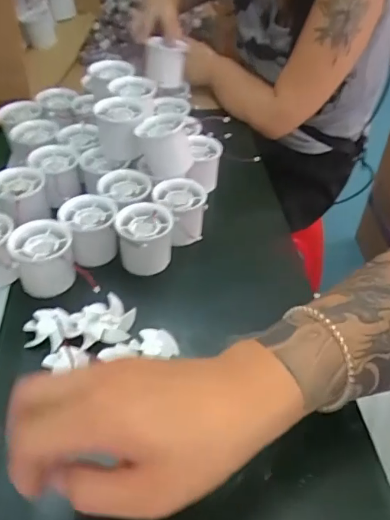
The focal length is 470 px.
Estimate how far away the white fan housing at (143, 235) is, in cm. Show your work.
Opposite edges: (143, 202), (143, 276)
Actual span ≈ 7.7 cm
Span in the image = 276 − 202 = 74 px
Distance from the camera = focal length × actual span ÷ span in the image = 470 × 7.7 ÷ 74 = 48.9 cm
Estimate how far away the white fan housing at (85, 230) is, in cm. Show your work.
Opposite edges: (87, 194), (87, 267)
Actual span ≈ 7.7 cm
Span in the image = 267 − 194 = 73 px
Distance from the camera = focal length × actual span ÷ span in the image = 470 × 7.7 ÷ 73 = 49.6 cm
